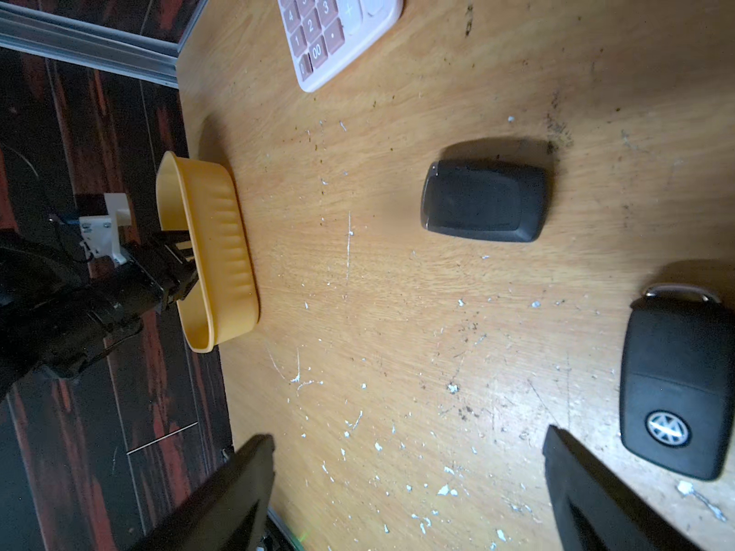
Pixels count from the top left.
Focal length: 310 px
Give me the range from the camera to the VW key.
A. 7 centimetres B. 11 centimetres
B
What is the two-direction offset between the gripper axis and the VW key?
A. right 10 centimetres, up 0 centimetres B. left 10 centimetres, up 0 centimetres
A
